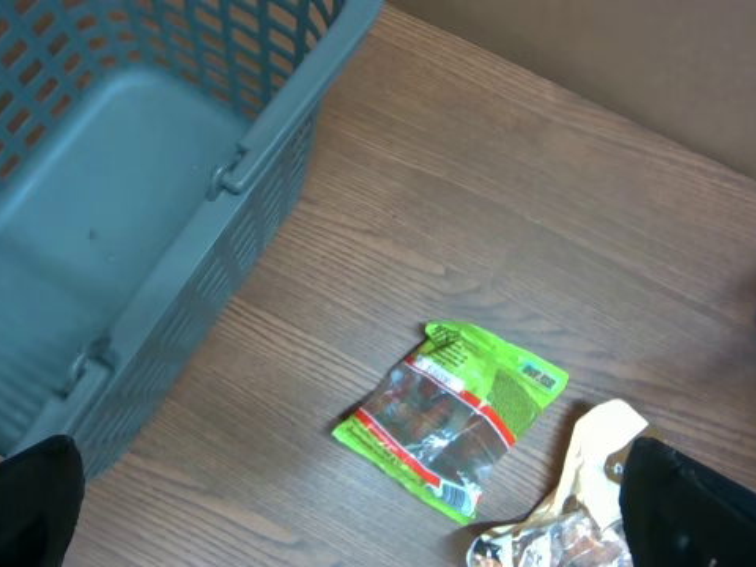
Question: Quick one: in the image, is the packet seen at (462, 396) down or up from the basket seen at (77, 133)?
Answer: down

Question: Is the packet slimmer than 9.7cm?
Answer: no

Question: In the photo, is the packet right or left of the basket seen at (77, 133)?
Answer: right

